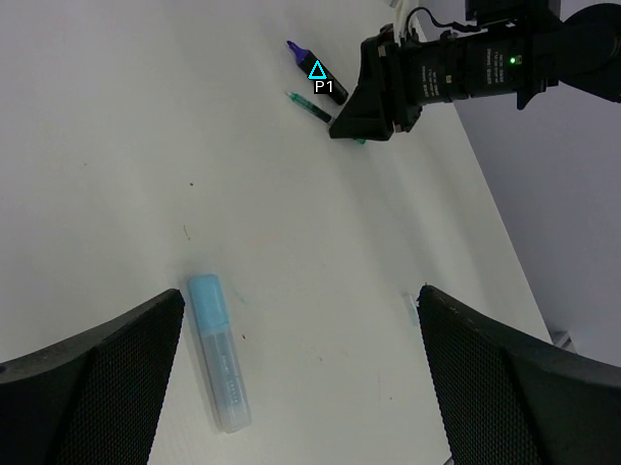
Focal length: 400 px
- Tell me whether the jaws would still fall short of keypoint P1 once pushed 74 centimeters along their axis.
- nope
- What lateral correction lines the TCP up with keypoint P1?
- right: 2.1 centimeters
